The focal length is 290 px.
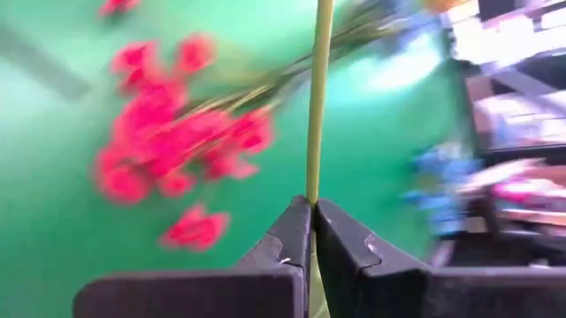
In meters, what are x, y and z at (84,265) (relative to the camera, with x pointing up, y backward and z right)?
(-0.056, -0.152, -0.108)

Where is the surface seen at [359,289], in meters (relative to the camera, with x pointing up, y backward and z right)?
(-0.026, -0.058, 0.015)

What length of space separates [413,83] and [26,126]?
482 millimetres

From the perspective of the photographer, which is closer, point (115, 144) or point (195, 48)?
point (115, 144)

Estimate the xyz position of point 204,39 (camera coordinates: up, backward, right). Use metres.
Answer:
(0.090, -0.210, -0.060)

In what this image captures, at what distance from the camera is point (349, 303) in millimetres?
64

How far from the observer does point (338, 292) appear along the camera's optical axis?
0.240 ft

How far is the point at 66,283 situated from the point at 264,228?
133mm

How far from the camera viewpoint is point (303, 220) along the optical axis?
8.2 cm

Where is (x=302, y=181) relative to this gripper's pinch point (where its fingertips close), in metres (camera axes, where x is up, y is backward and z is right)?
(0.000, -0.165, 0.006)

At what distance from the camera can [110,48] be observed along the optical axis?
6.58 inches

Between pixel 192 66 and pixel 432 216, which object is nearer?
pixel 192 66

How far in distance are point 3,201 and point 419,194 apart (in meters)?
0.46

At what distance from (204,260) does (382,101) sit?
1.018 feet

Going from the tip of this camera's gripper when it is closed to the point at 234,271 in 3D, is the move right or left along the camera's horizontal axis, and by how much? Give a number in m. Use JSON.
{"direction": "left", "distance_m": 0.017}

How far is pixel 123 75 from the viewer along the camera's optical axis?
0.17m

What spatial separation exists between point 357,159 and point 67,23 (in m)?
0.29

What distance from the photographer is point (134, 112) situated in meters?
0.17

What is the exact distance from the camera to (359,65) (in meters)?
0.36

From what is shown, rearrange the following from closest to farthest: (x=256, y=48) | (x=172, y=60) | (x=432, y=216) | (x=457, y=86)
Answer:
1. (x=172, y=60)
2. (x=256, y=48)
3. (x=432, y=216)
4. (x=457, y=86)

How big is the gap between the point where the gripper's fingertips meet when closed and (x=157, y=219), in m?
0.12

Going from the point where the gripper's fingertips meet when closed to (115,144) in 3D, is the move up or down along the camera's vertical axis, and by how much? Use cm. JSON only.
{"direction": "up", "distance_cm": 2.9}

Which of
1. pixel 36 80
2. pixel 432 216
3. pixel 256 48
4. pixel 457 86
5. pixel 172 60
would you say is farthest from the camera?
pixel 457 86

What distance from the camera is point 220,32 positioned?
220 millimetres

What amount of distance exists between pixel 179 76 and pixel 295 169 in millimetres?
128

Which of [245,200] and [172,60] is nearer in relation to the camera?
[172,60]

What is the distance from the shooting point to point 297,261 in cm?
6.1
